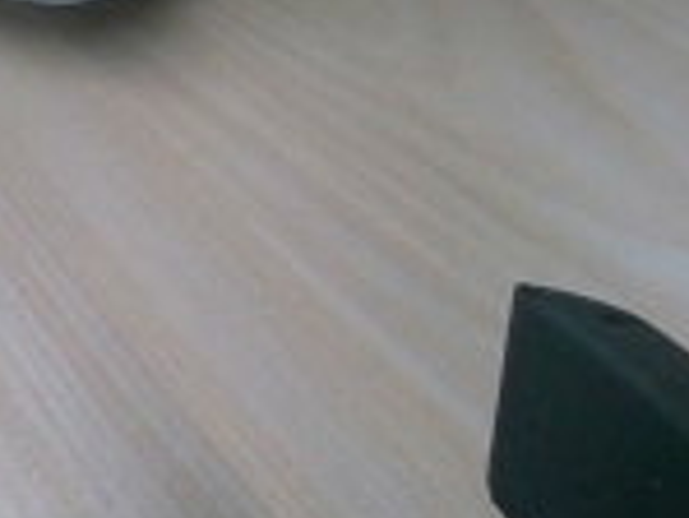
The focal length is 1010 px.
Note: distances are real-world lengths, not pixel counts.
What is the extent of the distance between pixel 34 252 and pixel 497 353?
0.275 ft

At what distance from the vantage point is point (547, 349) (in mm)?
97

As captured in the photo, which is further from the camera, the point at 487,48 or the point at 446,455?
the point at 487,48

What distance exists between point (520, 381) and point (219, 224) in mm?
91

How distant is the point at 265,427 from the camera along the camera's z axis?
15.9cm

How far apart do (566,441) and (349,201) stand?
0.09m

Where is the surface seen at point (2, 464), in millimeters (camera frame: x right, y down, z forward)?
(-56, 34, 158)

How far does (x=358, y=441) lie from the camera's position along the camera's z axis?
0.16 m

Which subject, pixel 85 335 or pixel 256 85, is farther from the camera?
pixel 256 85

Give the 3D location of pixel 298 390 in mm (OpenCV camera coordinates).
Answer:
(-8, 21, 162)

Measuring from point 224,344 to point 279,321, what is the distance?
10 mm

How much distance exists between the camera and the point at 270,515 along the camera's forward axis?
0.496 feet

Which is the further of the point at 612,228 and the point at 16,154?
the point at 16,154

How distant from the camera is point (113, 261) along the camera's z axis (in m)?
0.18

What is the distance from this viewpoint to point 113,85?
0.20 metres

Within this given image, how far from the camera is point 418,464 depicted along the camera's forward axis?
0.506 feet

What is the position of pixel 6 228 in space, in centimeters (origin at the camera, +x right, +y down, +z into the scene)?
(-6.5, -0.6, 18.6)

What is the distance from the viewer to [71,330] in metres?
0.17

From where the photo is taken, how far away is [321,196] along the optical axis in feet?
0.60

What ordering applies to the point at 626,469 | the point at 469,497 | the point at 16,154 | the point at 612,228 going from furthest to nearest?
1. the point at 16,154
2. the point at 612,228
3. the point at 469,497
4. the point at 626,469

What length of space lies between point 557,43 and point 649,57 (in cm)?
1.6

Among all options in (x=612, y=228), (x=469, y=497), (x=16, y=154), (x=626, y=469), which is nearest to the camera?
(x=626, y=469)

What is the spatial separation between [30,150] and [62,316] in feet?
0.14
